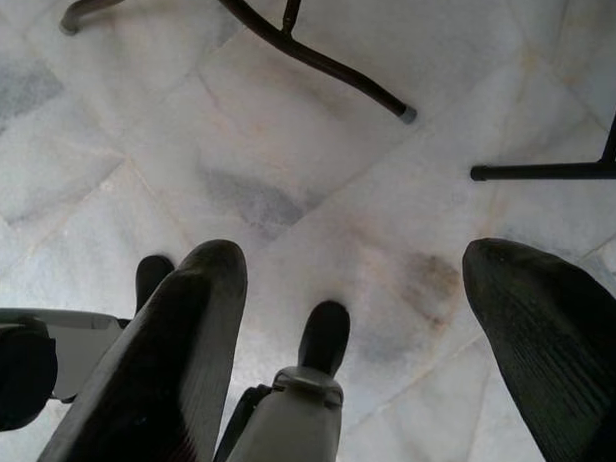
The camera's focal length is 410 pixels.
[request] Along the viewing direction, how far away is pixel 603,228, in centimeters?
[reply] about 63.1 cm
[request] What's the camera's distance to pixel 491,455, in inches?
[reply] about 24.8 in
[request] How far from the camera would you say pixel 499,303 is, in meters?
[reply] about 0.084 m
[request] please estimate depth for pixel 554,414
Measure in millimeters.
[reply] about 68 mm
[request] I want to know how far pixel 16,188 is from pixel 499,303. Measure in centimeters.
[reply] about 85.1 cm
